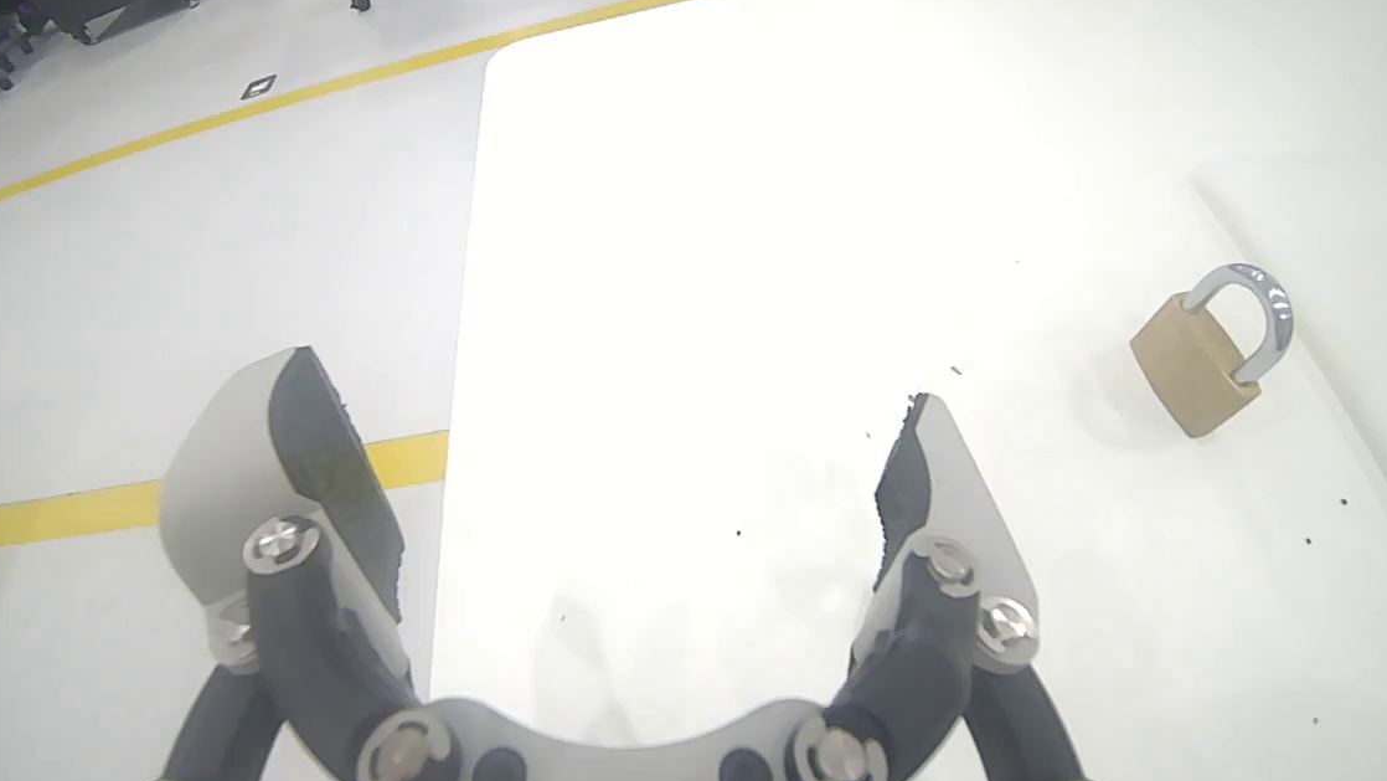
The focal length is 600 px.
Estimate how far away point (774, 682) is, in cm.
19.9
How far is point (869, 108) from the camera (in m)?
0.337
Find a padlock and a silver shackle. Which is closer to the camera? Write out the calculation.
Padlock: at (1187, 358), depth: about 20.6 cm
Silver shackle: at (1277, 303), depth: about 17.2 cm
Depths: 17.2 < 20.6
Closer to the camera: silver shackle
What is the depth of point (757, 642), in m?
0.206
